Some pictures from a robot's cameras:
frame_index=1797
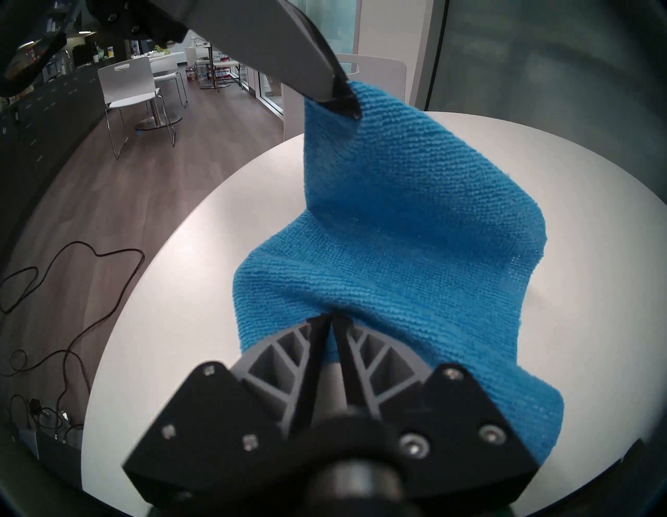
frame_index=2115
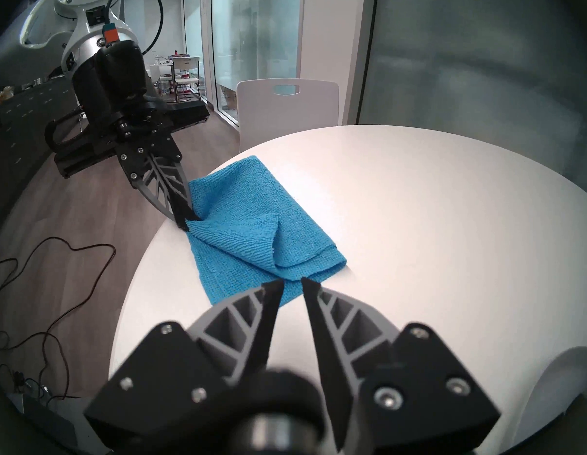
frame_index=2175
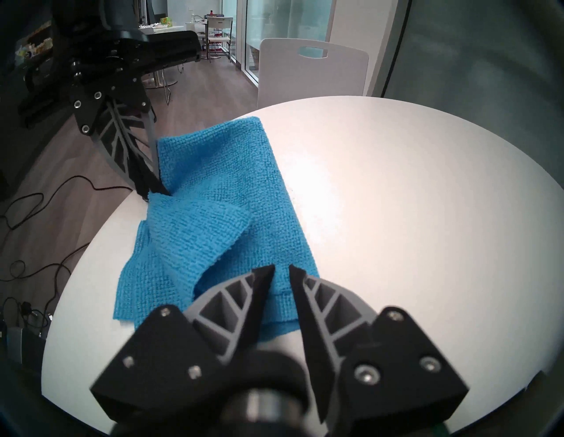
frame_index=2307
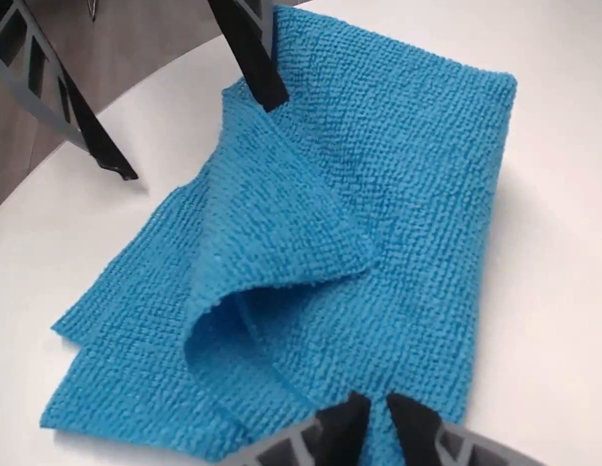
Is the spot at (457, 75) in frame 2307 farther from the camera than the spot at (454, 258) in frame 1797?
Yep
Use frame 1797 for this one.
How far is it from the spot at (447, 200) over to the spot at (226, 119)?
About 335.7 cm
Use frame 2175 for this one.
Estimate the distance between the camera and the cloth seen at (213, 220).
About 12.7 cm
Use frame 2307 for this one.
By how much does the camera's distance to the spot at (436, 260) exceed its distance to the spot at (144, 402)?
About 2.3 cm
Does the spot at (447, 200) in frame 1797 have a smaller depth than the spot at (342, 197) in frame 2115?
Yep
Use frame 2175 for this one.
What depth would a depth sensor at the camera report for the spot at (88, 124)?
About 11.8 cm
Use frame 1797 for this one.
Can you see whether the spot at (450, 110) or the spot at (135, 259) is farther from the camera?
The spot at (135, 259)
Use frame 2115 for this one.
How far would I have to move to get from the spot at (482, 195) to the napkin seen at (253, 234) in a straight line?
About 33.9 cm
